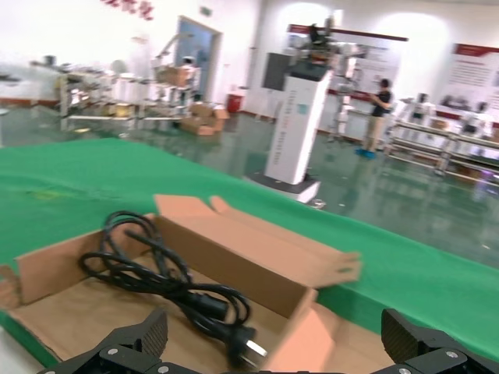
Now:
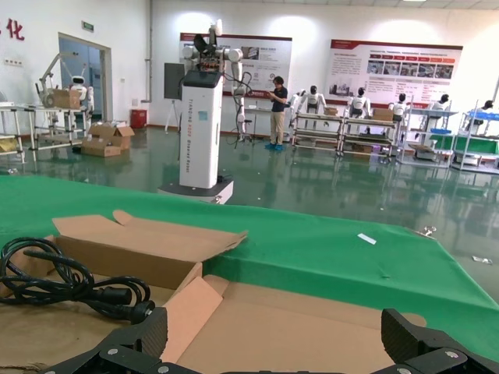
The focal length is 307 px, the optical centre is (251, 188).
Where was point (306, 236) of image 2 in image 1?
[431, 277]
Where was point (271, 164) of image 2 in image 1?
[358, 170]
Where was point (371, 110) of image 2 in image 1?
[492, 130]
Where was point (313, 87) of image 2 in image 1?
[423, 95]
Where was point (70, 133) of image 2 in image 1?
[172, 108]
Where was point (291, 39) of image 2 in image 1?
[408, 39]
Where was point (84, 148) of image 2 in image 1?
[182, 124]
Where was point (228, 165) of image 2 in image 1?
[314, 164]
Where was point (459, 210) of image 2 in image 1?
out of view
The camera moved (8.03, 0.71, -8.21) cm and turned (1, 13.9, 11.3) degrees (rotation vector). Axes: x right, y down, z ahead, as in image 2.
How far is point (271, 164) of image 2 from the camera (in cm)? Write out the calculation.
In image 1: (358, 170)
Lens distortion: small
With the camera's turn undone = (358, 170) rotated by (-1, -13.9, -11.3) degrees = (275, 164)
Shift in x = 275 - 271 = 4 px, too small to triangulate
Estimated depth ~ 490.7 cm
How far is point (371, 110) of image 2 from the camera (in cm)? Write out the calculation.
In image 1: (492, 130)
Lens distortion: small
With the camera's turn undone = (492, 130) rotated by (-1, -13.9, -11.3) degrees = (376, 110)
Shift in x = 376 - 371 = 5 px, too small to triangulate
Estimated depth ~ 602.6 cm
